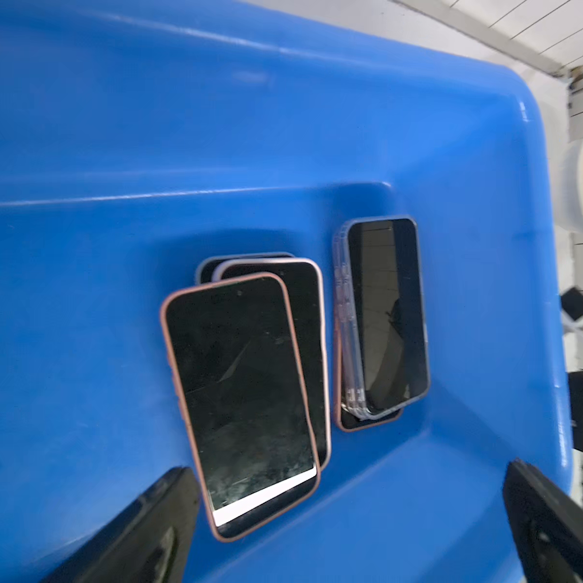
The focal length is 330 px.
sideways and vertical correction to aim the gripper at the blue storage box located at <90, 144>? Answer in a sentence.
Getting the TCP in line with the blue storage box located at <90, 144> takes 4.2 inches left and 3.0 inches up.
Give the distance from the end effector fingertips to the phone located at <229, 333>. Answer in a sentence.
The gap between the jaw tips and the phone located at <229, 333> is about 4.9 inches.
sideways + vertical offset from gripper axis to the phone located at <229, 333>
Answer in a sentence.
In gripper coordinates, pointing the fingers straight at the phone located at <229, 333> calls for a shift of 2.5 inches left and 0.9 inches down.
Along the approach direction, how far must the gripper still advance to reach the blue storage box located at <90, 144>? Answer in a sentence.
Only counting the approach direction, the blue storage box located at <90, 144> is forward of the fingertip plane by 3.6 inches.
